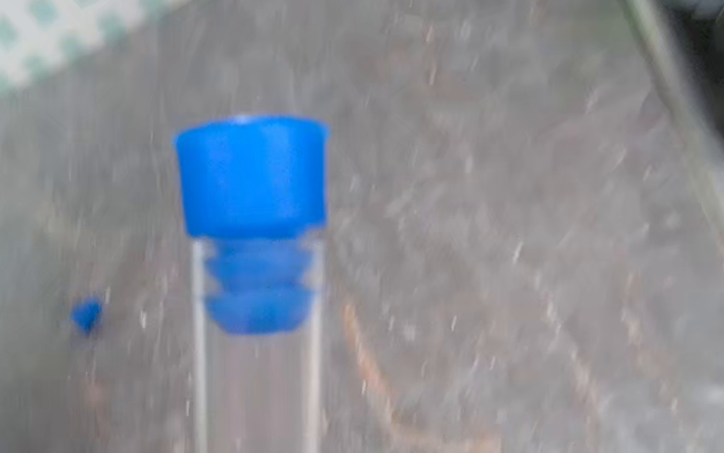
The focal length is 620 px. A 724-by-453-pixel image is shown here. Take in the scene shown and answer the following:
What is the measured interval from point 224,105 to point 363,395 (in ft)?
0.93

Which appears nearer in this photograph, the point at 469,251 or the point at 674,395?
the point at 674,395

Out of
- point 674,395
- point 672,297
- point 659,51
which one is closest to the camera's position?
point 674,395

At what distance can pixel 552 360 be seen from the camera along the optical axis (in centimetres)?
27.2

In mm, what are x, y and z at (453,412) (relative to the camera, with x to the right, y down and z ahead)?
(38, 77, 270)

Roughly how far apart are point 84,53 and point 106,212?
0.28 meters

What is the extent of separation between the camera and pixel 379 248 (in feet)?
1.13

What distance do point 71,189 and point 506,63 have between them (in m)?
0.35

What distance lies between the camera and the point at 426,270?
1.061ft

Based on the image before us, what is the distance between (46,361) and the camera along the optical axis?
1.274 ft

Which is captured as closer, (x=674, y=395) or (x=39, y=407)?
(x=674, y=395)

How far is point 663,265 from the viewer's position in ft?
0.93

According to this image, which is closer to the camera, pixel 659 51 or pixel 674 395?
pixel 674 395

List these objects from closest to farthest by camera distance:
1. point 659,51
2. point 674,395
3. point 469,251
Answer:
1. point 674,395
2. point 469,251
3. point 659,51

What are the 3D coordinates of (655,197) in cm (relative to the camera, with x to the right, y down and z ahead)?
(12.5, -0.9, 30.6)

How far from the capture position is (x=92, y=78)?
0.63m

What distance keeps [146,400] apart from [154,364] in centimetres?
2.3

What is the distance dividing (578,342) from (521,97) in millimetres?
152

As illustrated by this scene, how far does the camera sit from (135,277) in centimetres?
40.7

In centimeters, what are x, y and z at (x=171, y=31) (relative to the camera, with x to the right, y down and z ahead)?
(-19.0, -17.6, 61.3)

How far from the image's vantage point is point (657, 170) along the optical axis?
0.32 m

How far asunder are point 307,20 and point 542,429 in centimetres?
37.2

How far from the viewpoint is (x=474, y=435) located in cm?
26.1
